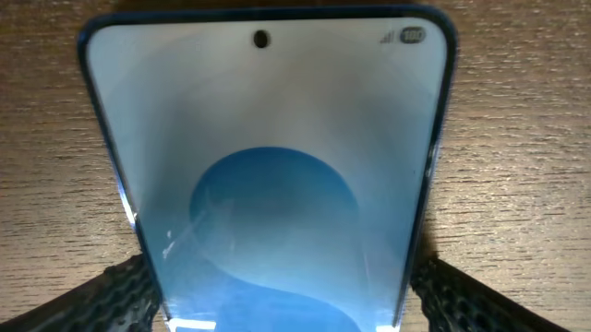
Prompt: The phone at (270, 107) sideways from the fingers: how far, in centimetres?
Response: Left 0.5cm

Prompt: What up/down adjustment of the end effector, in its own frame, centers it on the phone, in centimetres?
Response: Up 5.5cm

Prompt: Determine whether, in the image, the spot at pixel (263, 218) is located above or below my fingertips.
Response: Above

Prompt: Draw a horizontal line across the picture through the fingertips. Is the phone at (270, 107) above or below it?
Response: Above

